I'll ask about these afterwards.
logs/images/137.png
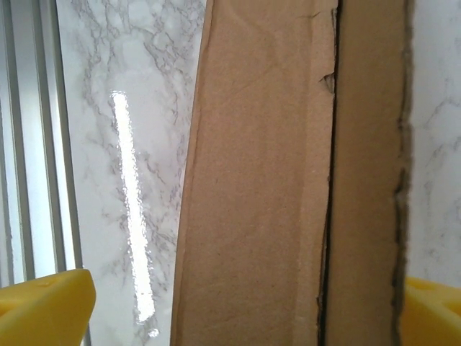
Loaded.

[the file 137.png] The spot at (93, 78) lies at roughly 27.3 centimeters from the camera.
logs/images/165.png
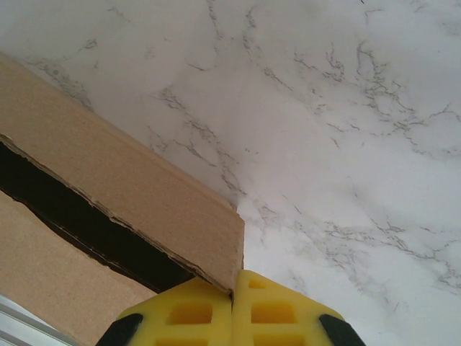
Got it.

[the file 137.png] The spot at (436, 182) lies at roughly 24.9 centimeters from the camera.
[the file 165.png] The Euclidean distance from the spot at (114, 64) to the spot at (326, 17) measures 19.7 centimeters.
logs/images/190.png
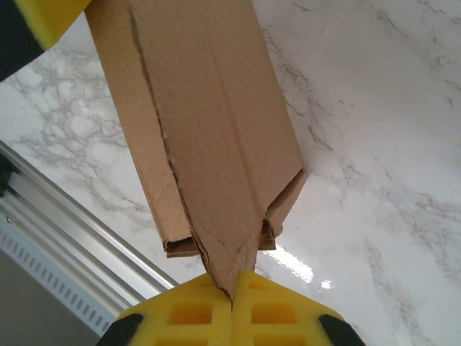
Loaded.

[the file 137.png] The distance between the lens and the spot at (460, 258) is 24.1 centimeters.
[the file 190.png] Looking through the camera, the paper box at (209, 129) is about 9.9 centimeters away.
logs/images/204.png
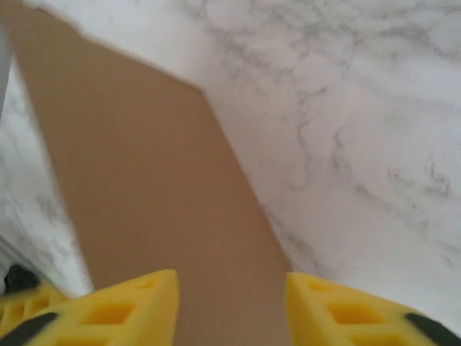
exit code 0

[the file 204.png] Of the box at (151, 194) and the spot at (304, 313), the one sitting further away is the box at (151, 194).
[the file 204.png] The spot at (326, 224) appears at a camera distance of 27.1 centimeters.
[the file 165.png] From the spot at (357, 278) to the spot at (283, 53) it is 22.0 centimeters.
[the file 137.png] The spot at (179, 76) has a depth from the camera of 26.9 centimeters.
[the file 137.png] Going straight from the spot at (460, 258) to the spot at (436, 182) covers 6.7 centimeters.
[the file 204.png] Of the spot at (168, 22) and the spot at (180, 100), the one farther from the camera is the spot at (168, 22).
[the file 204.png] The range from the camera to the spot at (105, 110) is 17.8 centimeters.
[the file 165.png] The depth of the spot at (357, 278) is 26.8 centimeters.
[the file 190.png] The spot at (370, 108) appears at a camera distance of 23.6 centimeters.
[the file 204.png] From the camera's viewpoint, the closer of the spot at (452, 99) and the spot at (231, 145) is the spot at (452, 99).
